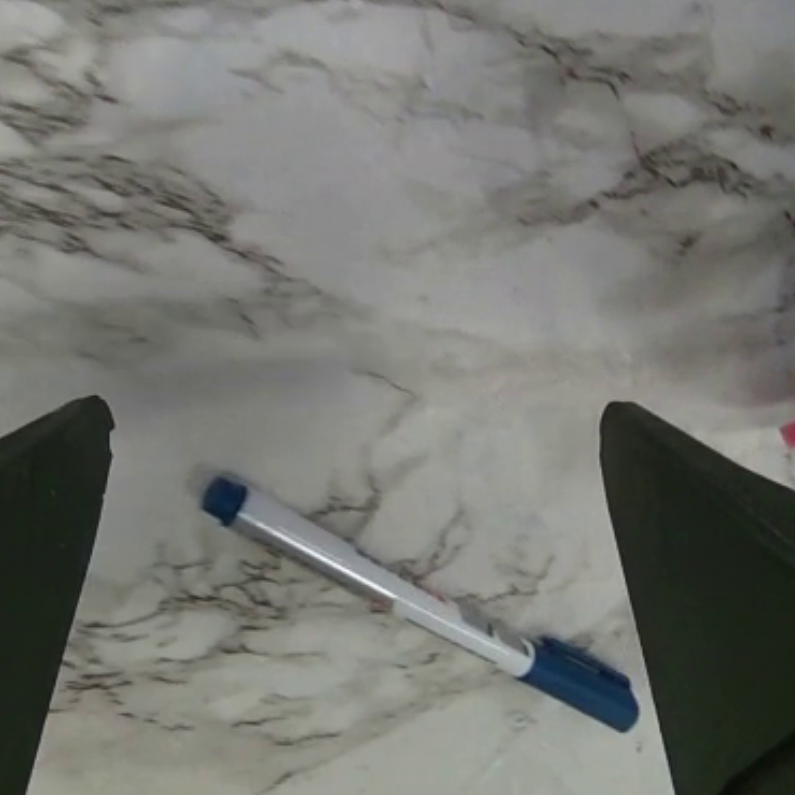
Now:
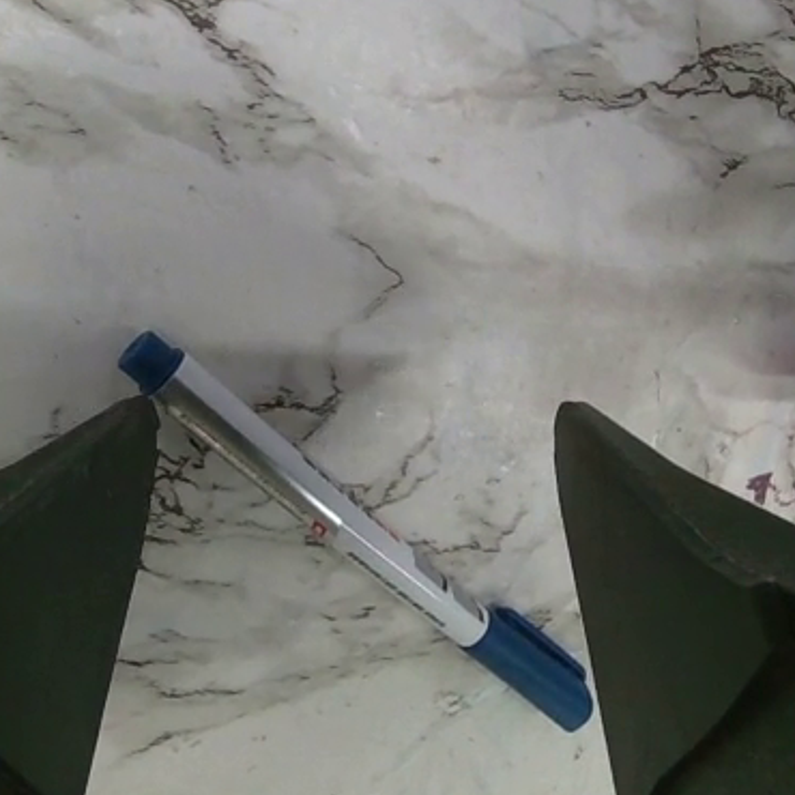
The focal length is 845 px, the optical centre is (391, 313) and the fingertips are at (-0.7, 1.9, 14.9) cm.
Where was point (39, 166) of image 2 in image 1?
[116, 370]
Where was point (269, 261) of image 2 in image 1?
[303, 403]
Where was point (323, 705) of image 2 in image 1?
[410, 735]
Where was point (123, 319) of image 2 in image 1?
[194, 470]
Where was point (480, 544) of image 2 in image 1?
[519, 590]
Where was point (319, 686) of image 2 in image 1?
[403, 721]
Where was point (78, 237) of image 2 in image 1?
[153, 416]
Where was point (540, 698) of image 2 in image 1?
[591, 709]
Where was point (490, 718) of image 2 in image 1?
[555, 728]
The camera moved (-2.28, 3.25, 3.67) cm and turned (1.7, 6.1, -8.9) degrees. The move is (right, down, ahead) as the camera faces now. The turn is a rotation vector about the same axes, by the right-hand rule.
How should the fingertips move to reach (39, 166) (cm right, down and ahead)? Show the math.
Same point in image 1: (116, 370)
Lens distortion: small
Without the rotation = (116, 370) rotated by (-1.7, -6.1, 8.9) degrees = (4, 346)
Parallax in y = 346 - 166 = 180 px
Pixels from centre = 346 - 313 = 33 px
Depth = (focal length * move down - pixels from centre * move ahead) / parallax = (845 * 3.25 - 33 * 3.67) / 180 = (2746.25 - 121.11) / 180 = 2625.14 / 180 = 14.6 cm
Right of the camera = (x - centre x) * depth / focal length = (39 - 391) * 14.6 / 845 = -6.1 cm
Down from the camera = (y - centre y) * depth / focal length = (166 - 313) * 14.6 / 845 = -2.5 cm
Offset = (right, down, depth) - fingertips = (-6.1, -2.5, 14.6) - (-0.7, 1.9, 14.9) = (-5.4, -4.4, -0.3) cm
Would the fingertips close on that exact spot? no
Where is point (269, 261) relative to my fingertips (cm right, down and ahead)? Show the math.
Same point in image 1: (303, 403)
Lens distortion: small
Without the rotation = (303, 403) rotated by (-1.7, -6.1, 8.9) degrees = (195, 408)
Parallax in y = 408 - 261 = 147 px
Pixels from centre = 408 - 313 = 95 px
Depth = (focal length * move down - pixels from centre * move ahead) / parallax = (845 * 3.25 - 95 * 3.67) / 147 = (2746.25 - 348.65) / 147 = 2397.6 / 147 = 16.3 cm
Right of the camera = (x - centre x) * depth / focal length = (269 - 391) * 16.3 / 845 = -2.4 cm
Down from the camera = (y - centre y) * depth / focal length = (261 - 313) * 16.3 / 845 = -1.0 cm
Offset = (right, down, depth) - fingertips = (-2.4, -1.0, 16.3) - (-0.7, 1.9, 14.9) = (-1.7, -2.9, 1.4) cm
Would the fingertips close on that exact spot? no
